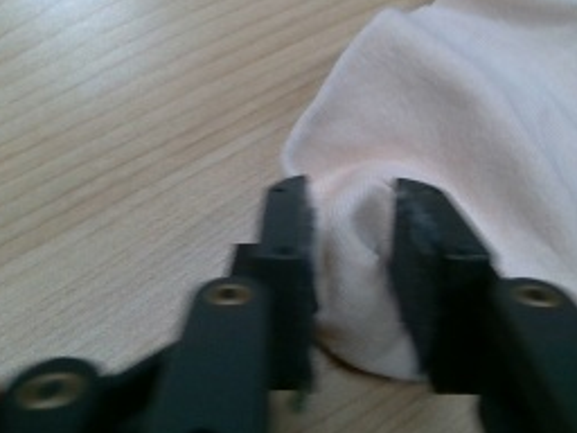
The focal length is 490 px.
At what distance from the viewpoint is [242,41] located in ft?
0.473

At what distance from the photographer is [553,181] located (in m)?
0.110

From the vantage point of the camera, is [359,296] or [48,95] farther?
[48,95]

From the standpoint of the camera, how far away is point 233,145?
126 mm

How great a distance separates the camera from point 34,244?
0.107 metres

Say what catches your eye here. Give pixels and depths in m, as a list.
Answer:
- sock [521, 86]: 0.135 m

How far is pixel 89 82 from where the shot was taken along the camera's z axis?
13.1cm

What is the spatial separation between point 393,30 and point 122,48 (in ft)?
0.251

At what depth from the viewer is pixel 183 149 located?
4.86 inches

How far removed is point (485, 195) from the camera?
10.9cm

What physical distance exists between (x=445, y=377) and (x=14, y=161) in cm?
10.6

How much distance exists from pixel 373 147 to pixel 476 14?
8.0 cm

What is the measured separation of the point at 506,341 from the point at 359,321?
3.0 centimetres

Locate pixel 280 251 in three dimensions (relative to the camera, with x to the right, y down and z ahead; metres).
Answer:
(-0.001, 0.006, 0.078)

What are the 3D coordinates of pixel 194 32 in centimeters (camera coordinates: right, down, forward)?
(-2.8, -5.4, 14.4)

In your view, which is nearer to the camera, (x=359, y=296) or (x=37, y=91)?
(x=359, y=296)

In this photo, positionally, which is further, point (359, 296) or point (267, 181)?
point (267, 181)

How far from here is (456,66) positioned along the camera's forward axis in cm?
12.5
